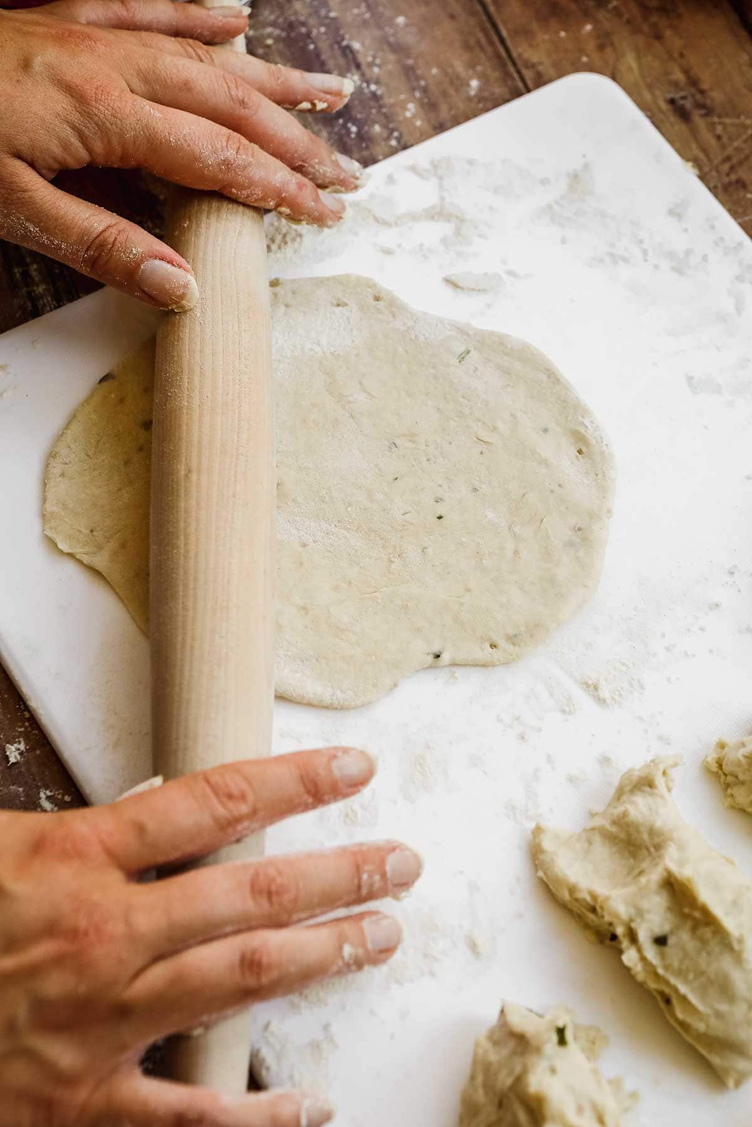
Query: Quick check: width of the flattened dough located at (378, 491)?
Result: 123 millimeters
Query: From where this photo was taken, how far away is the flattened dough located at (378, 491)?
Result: 392 millimeters
